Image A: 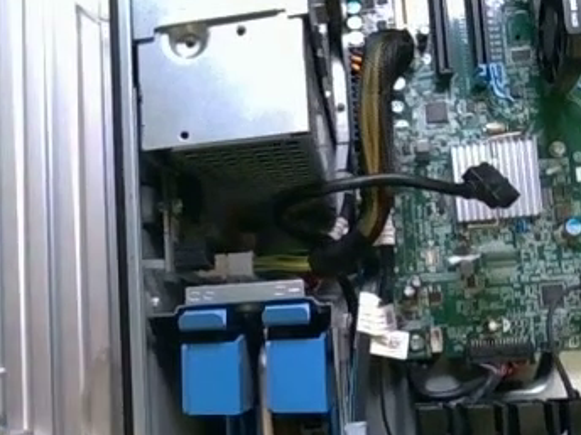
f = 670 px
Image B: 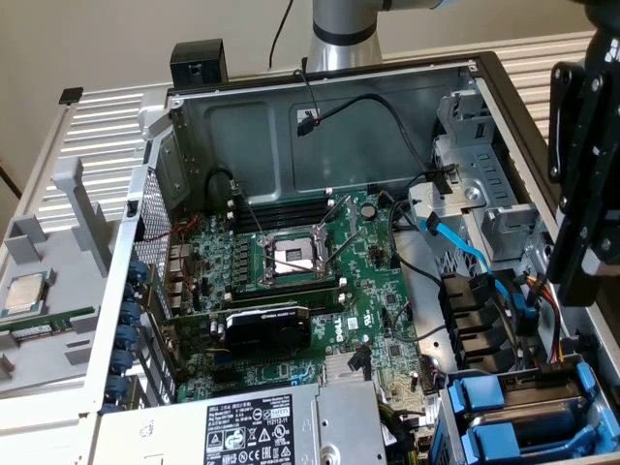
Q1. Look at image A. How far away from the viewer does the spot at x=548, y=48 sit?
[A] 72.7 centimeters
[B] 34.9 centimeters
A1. B

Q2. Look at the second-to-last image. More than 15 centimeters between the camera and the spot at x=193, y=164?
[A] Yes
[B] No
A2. A

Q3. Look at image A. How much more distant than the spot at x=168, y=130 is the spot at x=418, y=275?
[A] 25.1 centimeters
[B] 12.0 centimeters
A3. B

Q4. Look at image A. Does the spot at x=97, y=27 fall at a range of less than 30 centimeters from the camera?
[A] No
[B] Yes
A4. A

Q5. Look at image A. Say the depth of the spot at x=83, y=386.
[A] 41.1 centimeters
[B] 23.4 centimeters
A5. A

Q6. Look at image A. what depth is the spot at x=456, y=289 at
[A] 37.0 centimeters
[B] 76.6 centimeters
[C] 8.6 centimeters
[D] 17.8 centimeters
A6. A

